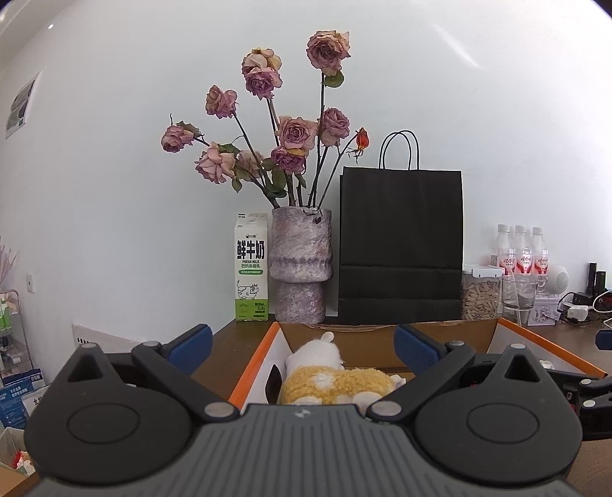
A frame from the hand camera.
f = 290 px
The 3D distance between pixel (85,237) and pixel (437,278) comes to 105.1 cm.
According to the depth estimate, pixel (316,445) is 4.7 cm from the camera.
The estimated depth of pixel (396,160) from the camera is 60.7 cm.
